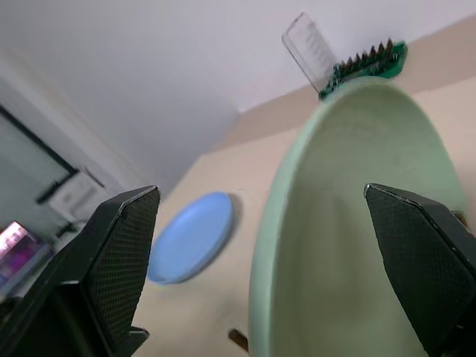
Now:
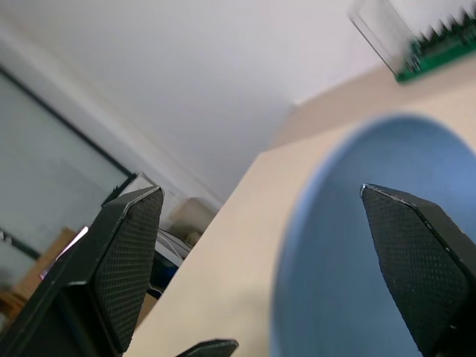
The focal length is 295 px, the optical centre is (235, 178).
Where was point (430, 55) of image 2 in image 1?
[346, 81]
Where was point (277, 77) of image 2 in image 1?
[224, 86]
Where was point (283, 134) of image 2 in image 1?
[225, 139]
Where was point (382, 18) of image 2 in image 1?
[313, 45]
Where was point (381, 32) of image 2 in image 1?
[312, 56]
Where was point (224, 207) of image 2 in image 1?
[164, 204]
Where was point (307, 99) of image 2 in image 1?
[250, 108]
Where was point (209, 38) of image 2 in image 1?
[161, 41]
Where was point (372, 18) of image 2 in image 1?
[304, 43]
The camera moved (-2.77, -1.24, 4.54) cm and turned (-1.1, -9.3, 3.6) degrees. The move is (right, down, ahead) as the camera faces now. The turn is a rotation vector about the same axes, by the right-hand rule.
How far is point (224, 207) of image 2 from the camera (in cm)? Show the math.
Match in image 1: (164, 204)
Lens distortion: small
Corrected for the turn = (164, 204) rotated by (1.1, 9.3, -3.6) degrees = (215, 201)
Disparity in x = 215 − 224 = -9 px, too small to triangulate
Estimated depth ≈ 75.9 cm
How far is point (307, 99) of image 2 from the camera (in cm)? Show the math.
Match in image 1: (250, 108)
Lens distortion: small
Corrected for the turn = (250, 108) rotated by (1.1, 9.3, -3.6) degrees = (294, 98)
Disparity in x = 294 − 307 = -13 px
Pixels from centre = 294 − 235 = 59 px
Depth = (focal length × move right − pixels from centre × move ahead) / disparity = (295 × (-2.77) − 59 × 4.54) / (-13) = (-817.15 − 267.86) / (-13) = -1085.01 / (-13) = 83.5 cm
